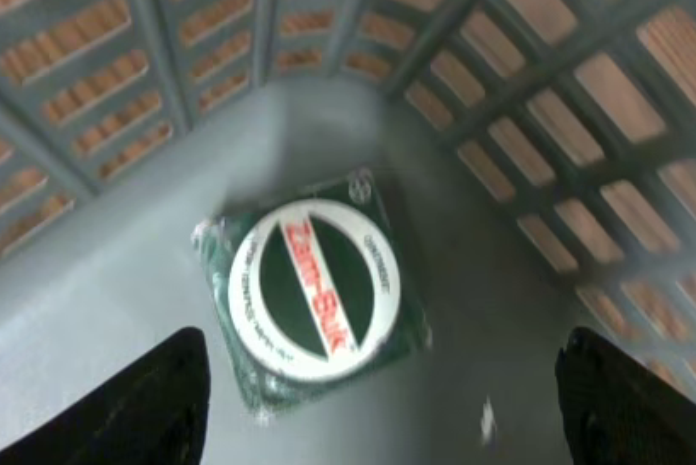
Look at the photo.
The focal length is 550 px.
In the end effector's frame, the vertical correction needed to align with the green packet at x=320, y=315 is 4.5 centimeters down.
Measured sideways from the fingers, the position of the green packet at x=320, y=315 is 1.8 centimeters to the left.
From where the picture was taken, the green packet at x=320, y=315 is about 17.1 centimeters away.
